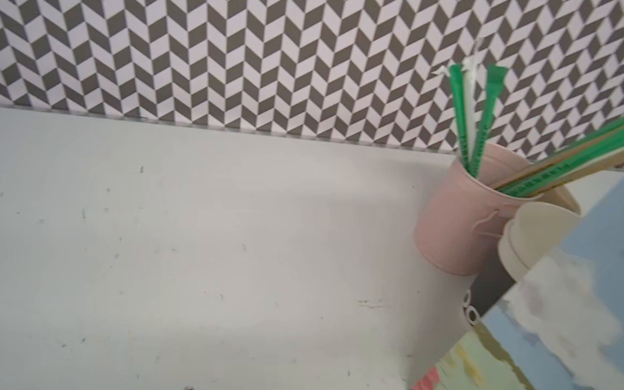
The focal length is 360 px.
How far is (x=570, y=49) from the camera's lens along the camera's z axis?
60.5 centimetres

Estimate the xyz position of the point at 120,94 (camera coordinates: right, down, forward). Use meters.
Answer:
(-0.281, -0.134, 0.538)

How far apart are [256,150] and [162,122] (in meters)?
0.162

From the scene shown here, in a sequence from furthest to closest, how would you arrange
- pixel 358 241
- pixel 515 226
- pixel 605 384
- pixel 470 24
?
pixel 470 24, pixel 358 241, pixel 515 226, pixel 605 384

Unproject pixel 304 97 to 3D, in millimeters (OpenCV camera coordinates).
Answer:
(-12, -133, 578)

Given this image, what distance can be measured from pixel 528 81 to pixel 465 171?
0.315 meters

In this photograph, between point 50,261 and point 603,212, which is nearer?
point 603,212

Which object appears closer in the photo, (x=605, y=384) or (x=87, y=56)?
(x=605, y=384)

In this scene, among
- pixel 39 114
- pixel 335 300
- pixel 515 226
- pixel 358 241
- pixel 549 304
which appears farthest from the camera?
pixel 39 114

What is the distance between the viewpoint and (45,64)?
1.643 ft

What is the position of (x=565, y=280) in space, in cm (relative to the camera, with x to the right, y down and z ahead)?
(13.2, 4.3, 19.6)

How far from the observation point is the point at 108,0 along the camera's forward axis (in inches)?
18.56

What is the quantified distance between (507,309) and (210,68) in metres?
0.470

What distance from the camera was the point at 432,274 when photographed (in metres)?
0.445

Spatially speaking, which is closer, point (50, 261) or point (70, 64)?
point (50, 261)

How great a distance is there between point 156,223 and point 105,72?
0.248 meters

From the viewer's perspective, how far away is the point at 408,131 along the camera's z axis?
0.643m

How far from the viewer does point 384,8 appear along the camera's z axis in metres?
0.527

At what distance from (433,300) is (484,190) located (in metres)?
0.125

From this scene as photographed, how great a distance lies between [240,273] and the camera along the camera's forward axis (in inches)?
15.01

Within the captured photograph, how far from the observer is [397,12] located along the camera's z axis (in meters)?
0.532

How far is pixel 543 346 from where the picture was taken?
0.208 m

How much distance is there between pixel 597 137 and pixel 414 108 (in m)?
0.299
